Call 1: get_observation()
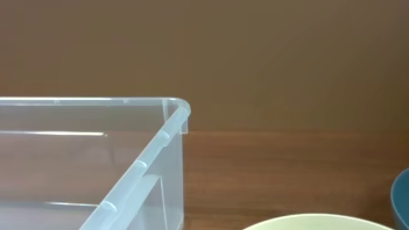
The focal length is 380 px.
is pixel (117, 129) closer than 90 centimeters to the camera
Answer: yes
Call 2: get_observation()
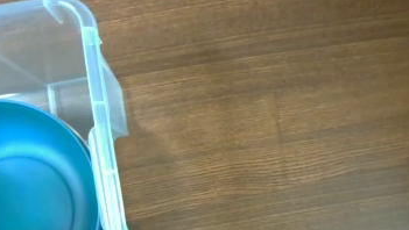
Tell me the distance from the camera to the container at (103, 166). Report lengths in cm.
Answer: approx. 27.0 centimeters
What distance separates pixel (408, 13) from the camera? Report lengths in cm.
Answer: approx. 41.9 centimeters
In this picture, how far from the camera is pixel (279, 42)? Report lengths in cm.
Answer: approx. 42.2 centimeters
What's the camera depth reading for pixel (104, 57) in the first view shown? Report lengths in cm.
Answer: approx. 64.0 centimeters
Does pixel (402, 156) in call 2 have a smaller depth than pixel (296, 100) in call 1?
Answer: yes
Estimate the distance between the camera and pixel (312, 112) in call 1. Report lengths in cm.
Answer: approx. 60.9 centimeters
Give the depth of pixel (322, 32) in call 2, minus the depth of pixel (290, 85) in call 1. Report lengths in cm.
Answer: -17.7 centimeters
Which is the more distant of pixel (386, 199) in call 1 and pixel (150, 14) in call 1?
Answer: pixel (150, 14) in call 1
